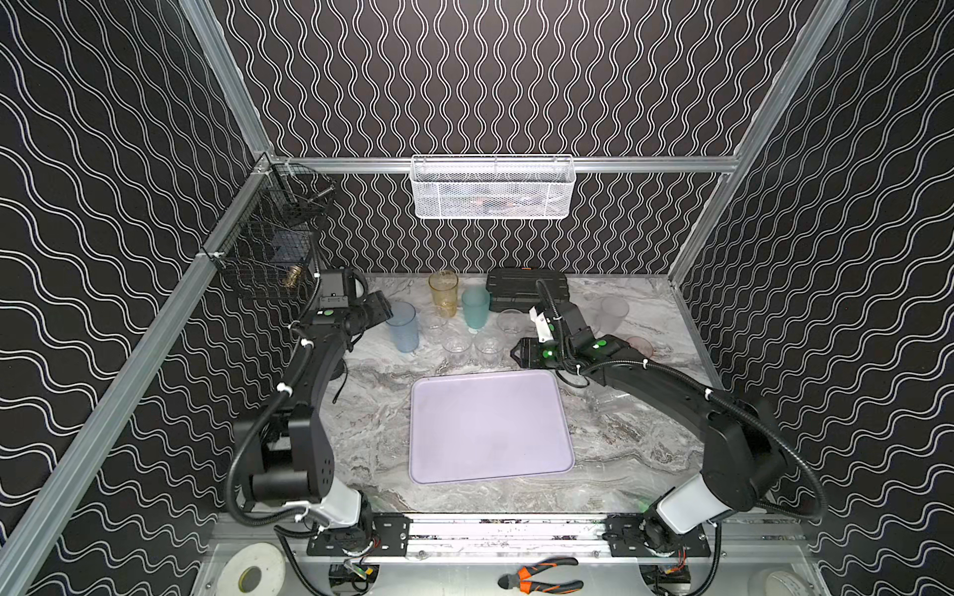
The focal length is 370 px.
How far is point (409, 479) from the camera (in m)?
0.82
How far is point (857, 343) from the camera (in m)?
0.64
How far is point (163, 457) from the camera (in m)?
0.64
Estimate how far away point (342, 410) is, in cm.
93.8
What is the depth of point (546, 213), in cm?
93.0
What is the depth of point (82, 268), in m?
1.07
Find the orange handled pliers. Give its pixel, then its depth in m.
(521, 579), 0.701 m
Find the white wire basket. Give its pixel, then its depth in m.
(480, 187), 0.615 m
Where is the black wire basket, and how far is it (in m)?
(265, 243), 0.952 m
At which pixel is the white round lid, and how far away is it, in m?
(773, 581), 0.714 m
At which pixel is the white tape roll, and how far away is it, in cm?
(264, 556), 73.1 cm
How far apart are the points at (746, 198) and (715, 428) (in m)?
0.77
